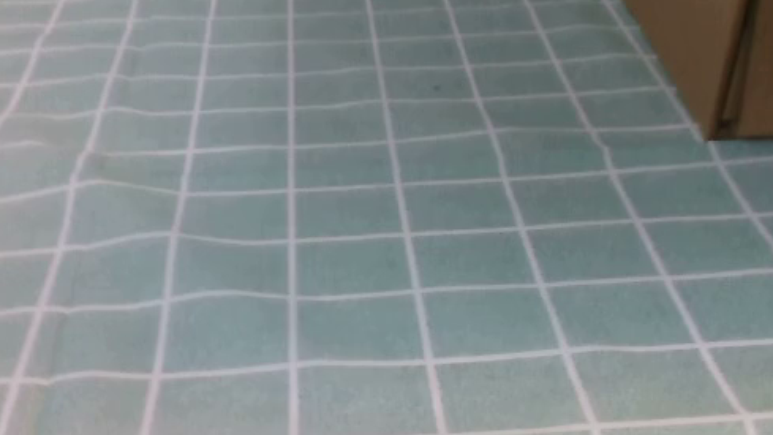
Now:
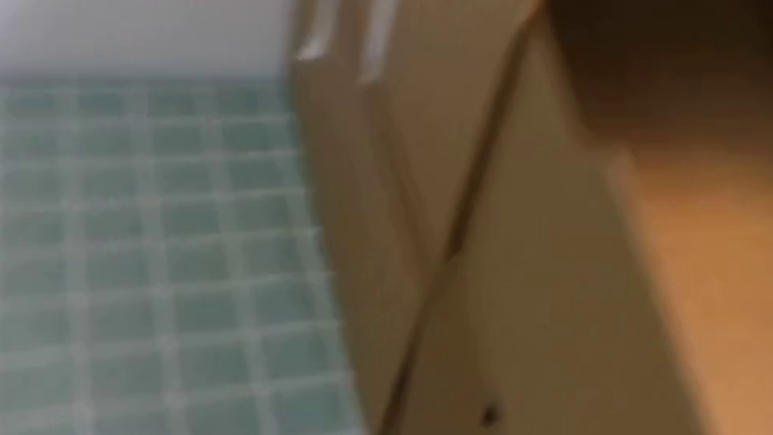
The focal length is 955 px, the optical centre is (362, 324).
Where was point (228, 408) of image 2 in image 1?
[539, 106]
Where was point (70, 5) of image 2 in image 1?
out of view
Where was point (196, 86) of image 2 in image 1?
out of view
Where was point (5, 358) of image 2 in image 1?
[311, 73]
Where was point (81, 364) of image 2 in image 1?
[384, 77]
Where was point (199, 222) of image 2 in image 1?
out of view
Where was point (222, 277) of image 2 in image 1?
[523, 27]
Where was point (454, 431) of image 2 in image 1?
out of view
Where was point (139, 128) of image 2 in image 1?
out of view
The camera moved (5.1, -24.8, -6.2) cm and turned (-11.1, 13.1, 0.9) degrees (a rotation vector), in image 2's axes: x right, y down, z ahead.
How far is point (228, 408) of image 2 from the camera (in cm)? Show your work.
Same point in image 1: (539, 106)
Lens distortion: small
With the camera's turn undone = (539, 106) rotated by (11.1, -13.1, -0.9) degrees = (317, -97)
Disparity in y = -97 − 408 = -505 px
Pixels from centre = -97 − 324 = -421 px
Depth = (focal length × move down − pixels from centre × move ahead) / disparity = (955 × (-24.8) − (-421) × (-6.2)) / (-505) = (-23684 − 2610.2) / (-505) = -26294.2 / (-505) = 52.1 cm
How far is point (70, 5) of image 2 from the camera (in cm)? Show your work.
Same point in image 1: out of view, so can't triangulate
Depth by eye ≈ 62.5 cm
